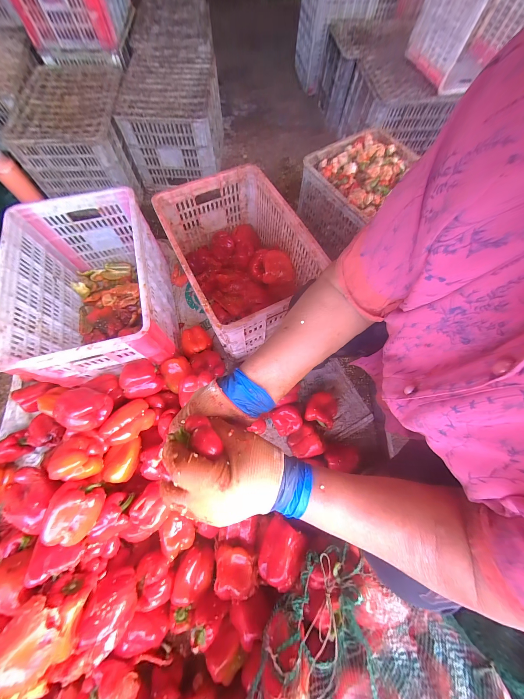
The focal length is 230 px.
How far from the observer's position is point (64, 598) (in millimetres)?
458

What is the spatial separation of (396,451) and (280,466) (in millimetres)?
633

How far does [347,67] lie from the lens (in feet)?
3.72

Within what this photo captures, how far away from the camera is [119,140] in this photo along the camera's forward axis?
2.869 feet

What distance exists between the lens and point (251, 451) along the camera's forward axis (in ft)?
0.80

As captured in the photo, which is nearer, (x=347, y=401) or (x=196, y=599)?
(x=196, y=599)

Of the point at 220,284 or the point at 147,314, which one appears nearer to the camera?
the point at 147,314

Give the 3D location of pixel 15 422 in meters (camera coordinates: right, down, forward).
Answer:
(-0.759, 0.225, 0.720)

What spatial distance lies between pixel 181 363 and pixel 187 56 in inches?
45.63

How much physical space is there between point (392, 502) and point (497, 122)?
30.0 cm

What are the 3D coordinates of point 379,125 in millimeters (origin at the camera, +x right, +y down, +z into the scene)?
(509, -973, 1017)

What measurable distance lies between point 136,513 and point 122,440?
0.535 ft

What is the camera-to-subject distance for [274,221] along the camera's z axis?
78.9 cm

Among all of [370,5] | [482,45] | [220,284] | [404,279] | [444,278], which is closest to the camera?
[444,278]

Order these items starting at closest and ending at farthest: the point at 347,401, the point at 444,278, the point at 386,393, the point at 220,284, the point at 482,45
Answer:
the point at 444,278 → the point at 386,393 → the point at 347,401 → the point at 220,284 → the point at 482,45

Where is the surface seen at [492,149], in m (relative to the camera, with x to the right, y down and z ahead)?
(0.122, -0.106, 0.124)

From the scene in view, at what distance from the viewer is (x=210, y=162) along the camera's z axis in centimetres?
97.0

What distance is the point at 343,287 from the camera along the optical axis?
0.29 meters

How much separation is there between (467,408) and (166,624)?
80.1 cm

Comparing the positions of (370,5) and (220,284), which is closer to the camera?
(220,284)

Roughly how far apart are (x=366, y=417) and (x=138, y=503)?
0.68 meters

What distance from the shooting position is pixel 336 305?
29.8 cm

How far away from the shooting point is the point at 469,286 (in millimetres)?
168
